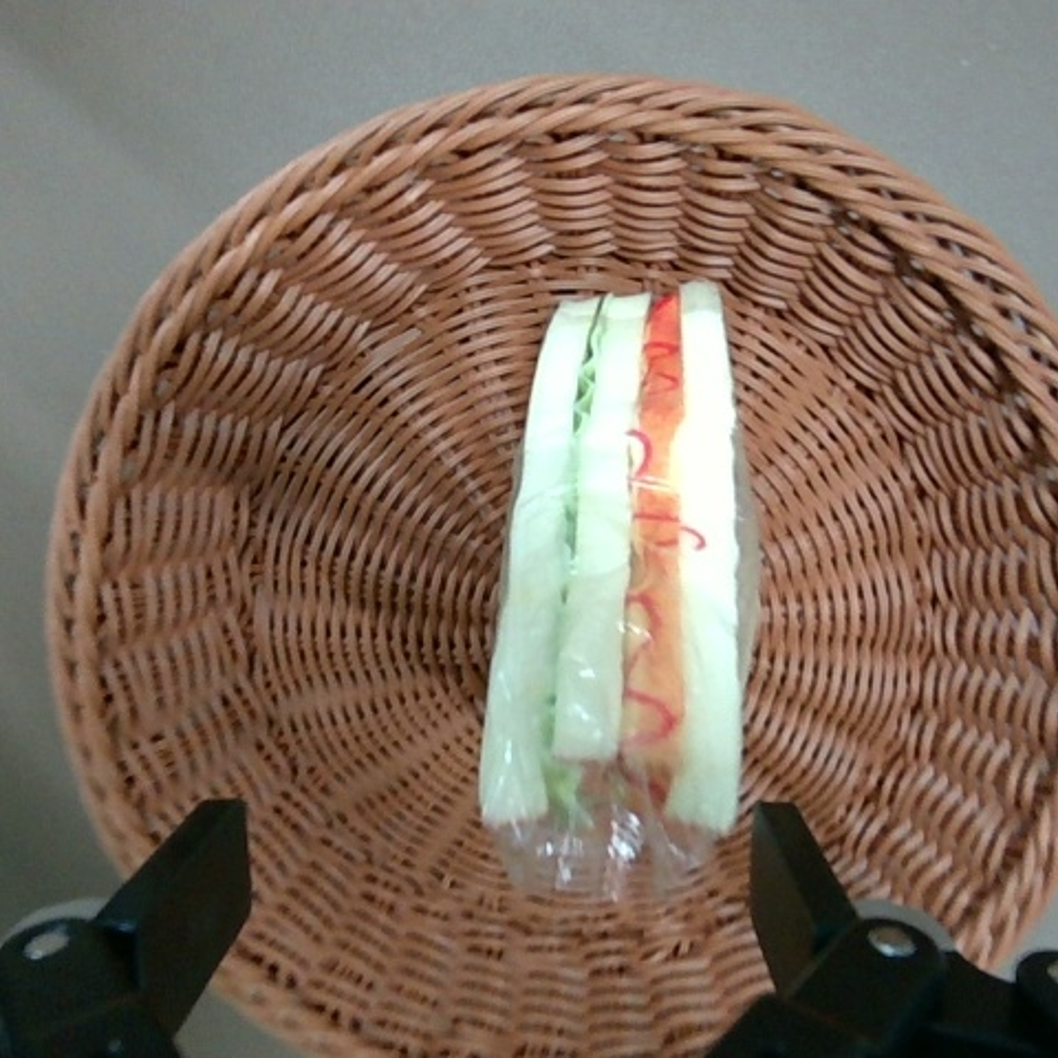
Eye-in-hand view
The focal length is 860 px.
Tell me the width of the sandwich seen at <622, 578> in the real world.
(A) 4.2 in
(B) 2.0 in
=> (B)
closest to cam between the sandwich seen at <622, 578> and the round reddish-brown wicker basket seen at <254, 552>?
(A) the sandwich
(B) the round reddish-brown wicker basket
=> (A)
